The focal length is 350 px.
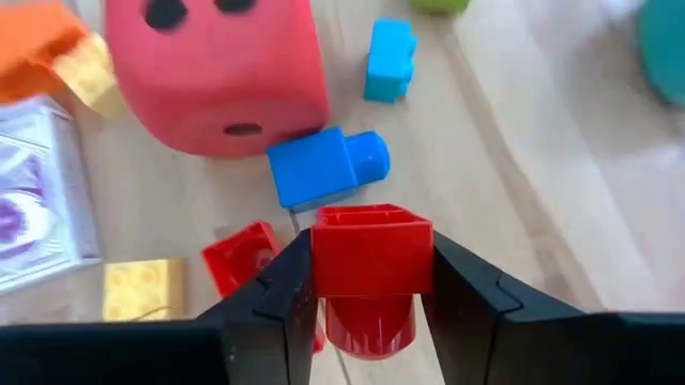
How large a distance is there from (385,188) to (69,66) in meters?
0.190

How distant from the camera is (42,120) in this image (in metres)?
0.189

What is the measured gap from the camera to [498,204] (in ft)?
0.644

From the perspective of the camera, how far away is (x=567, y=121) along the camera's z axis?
0.204 metres

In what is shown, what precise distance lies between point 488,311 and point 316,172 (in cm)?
11.7

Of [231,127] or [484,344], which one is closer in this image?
[484,344]

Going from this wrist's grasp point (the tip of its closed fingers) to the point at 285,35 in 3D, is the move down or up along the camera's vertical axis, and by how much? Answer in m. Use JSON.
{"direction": "up", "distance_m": 0.076}

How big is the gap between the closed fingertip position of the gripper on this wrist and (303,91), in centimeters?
7.1

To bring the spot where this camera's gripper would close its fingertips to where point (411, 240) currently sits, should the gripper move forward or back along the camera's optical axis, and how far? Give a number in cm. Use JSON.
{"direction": "back", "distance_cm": 2.2}

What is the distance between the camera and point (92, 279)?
7.55 inches

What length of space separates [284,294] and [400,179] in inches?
5.62

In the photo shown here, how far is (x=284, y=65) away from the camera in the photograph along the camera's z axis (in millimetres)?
130

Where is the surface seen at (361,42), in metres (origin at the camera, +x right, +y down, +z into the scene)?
(0.013, -0.092, 0.215)

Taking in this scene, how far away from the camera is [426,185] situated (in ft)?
0.652

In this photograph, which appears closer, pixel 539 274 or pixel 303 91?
pixel 303 91

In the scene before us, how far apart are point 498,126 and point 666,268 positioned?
11.9 cm

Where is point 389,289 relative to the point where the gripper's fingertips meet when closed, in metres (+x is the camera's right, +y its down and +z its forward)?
(0.002, 0.006, -0.021)

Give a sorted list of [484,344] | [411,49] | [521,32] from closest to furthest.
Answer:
1. [484,344]
2. [411,49]
3. [521,32]

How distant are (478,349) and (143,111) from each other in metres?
0.138

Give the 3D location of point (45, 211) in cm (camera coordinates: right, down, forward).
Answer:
(-15.4, 1.1, 18.0)

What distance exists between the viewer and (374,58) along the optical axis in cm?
17.8

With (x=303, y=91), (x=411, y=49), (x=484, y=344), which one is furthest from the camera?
(x=411, y=49)

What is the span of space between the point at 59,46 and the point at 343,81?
0.158 metres

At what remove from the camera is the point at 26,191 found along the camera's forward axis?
0.597 feet

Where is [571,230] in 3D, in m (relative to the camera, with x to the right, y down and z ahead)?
(0.129, 0.022, 0.193)

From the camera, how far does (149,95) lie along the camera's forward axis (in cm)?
12.8
